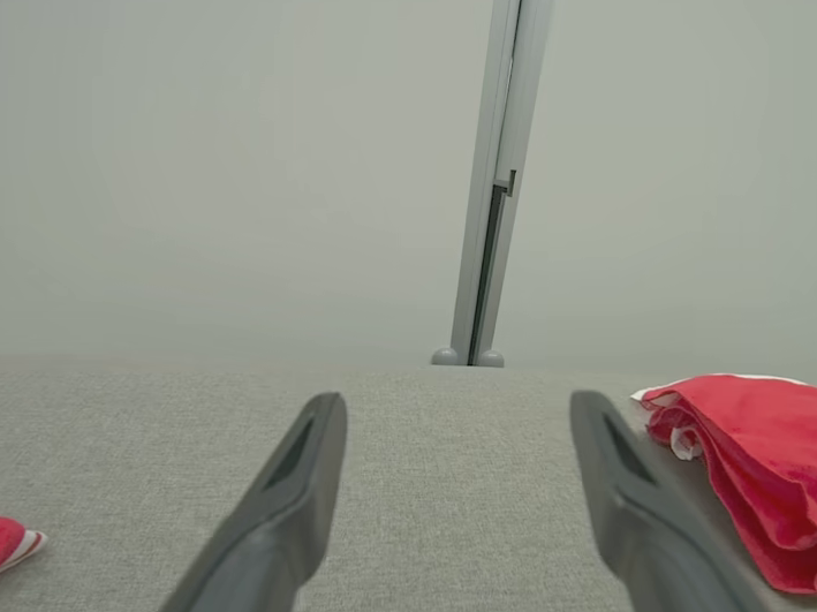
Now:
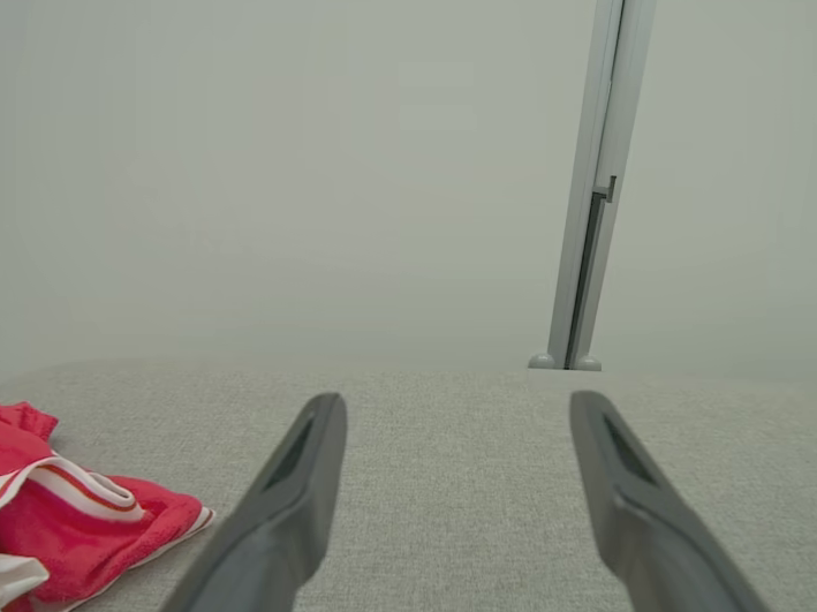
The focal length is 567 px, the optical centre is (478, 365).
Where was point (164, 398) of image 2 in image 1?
[5, 403]
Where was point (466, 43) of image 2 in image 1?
[361, 25]
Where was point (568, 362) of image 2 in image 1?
[472, 357]
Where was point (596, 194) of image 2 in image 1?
[496, 187]
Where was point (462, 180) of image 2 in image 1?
[359, 169]
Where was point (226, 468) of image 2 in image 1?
[67, 483]
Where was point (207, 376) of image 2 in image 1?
[61, 377]
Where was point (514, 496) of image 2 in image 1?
[391, 503]
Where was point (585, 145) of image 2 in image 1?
[486, 138]
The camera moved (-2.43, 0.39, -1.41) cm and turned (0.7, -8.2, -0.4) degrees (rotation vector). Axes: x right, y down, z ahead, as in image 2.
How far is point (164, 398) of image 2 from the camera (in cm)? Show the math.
Same point in image 1: (5, 403)
Lens distortion: too large to triangulate
Depth: about 41.7 cm
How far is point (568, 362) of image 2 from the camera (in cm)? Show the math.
Same point in image 1: (472, 357)
Lens distortion: small
With the camera's turn undone = (472, 357) rotated by (-0.7, 8.2, 0.4) degrees = (554, 364)
Parallax in x = 554 - 568 = -14 px
Pixels from centre = 554 - 478 = 76 px
Depth = (focal length * move right - pixels from centre * move ahead) / parallax = (567 * (-2.43) - 76 * (-1.41)) / (-14) = (-1377.81 - (-107.16)) / (-14) = -1270.65 / (-14) = 90.8 cm
